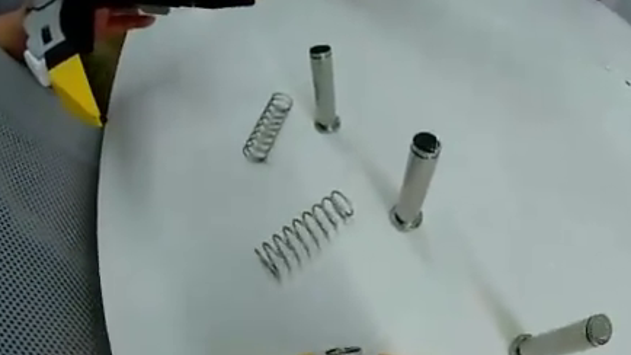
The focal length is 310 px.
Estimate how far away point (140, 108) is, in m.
0.223
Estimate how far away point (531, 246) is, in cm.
14.4
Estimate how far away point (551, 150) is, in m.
0.177
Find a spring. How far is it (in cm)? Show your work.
Position in the image: (281, 252)
Opposite edges: (264, 267), (349, 200)
Apparent size = sqrt((349 - 264)^2 + (267 - 200)^2) = 108 px
True size ≈ 5.6 cm
Depth = focal length * true size / apparent size = 310 * 5.6 / 108 = 16.1 cm
